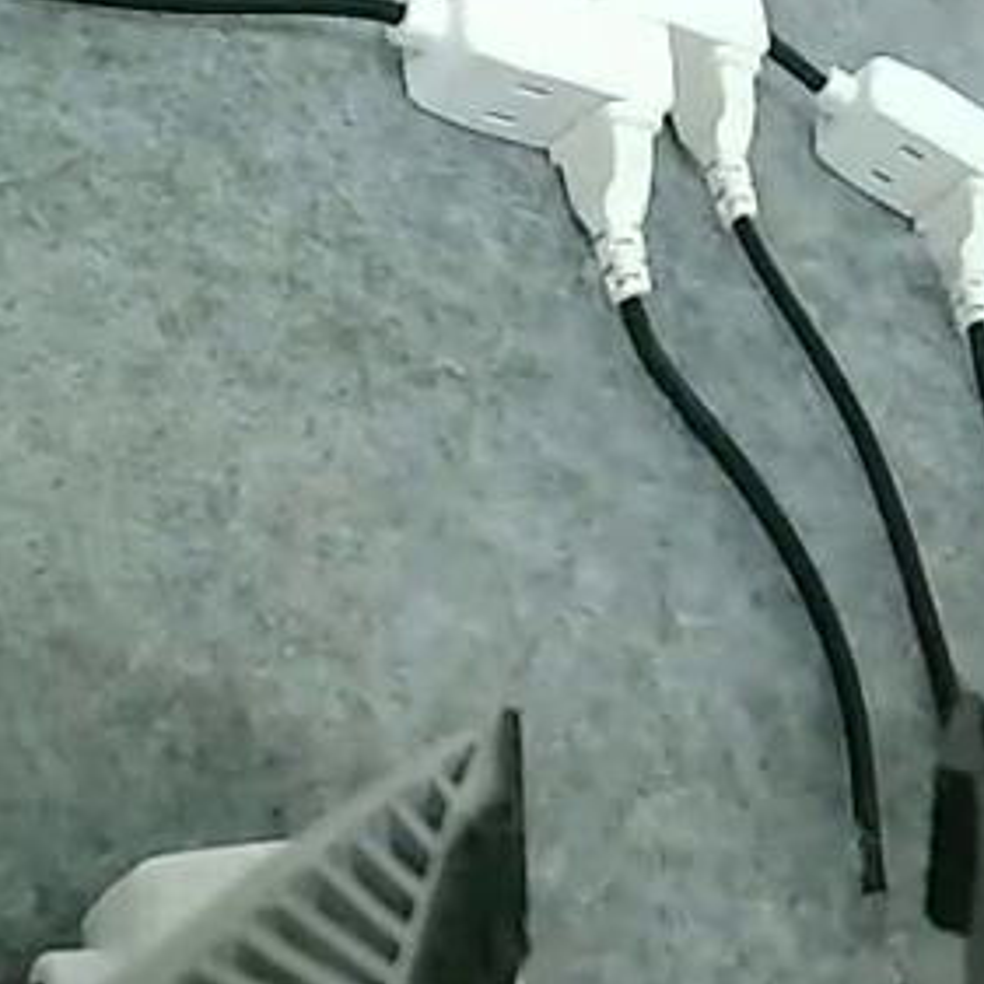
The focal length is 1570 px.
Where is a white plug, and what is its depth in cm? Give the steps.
Location: (520, 61)
Endpoints: (523, 146), (652, 22)
Apparent size = √((652 - 523)² + (146 - 22)²) = 179 px
Physical size ≈ 3.7 cm
Depth = focal length × physical size / apparent size = 1570 × 3.7 / 179 = 32.5 cm
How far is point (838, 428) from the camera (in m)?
0.352
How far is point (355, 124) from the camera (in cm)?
30.5
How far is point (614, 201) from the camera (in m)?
0.322
